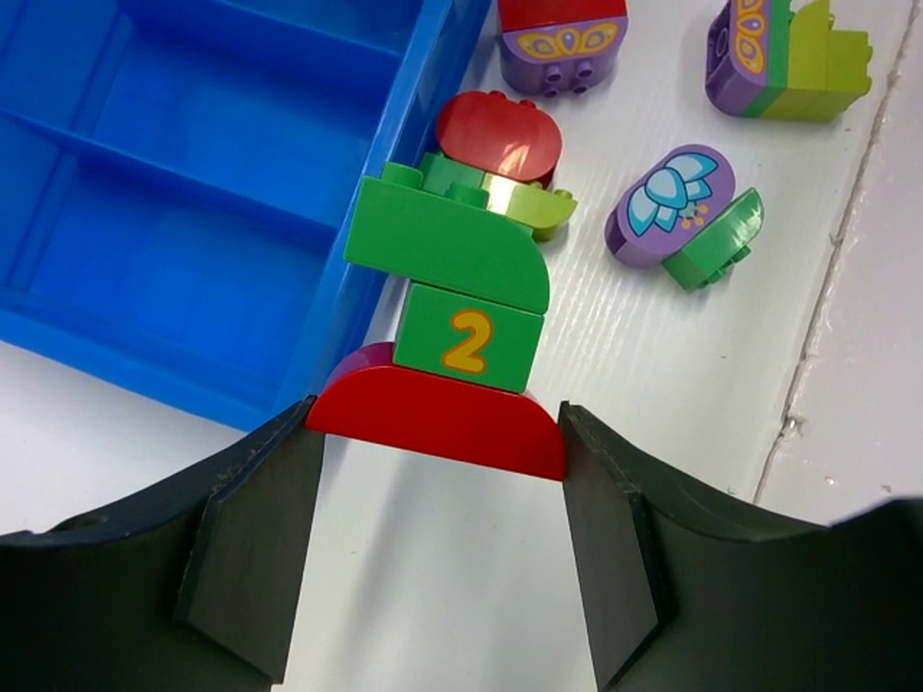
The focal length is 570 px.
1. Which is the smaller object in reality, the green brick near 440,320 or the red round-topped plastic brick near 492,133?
the green brick
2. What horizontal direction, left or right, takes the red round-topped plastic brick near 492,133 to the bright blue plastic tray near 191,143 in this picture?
left
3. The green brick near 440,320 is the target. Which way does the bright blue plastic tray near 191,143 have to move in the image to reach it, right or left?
right
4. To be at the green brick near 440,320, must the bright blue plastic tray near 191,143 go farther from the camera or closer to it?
closer
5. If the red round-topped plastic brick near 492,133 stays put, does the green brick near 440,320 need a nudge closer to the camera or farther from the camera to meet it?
farther
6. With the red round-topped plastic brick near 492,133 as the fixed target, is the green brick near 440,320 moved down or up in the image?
up
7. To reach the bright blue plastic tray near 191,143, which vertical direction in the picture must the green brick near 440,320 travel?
up
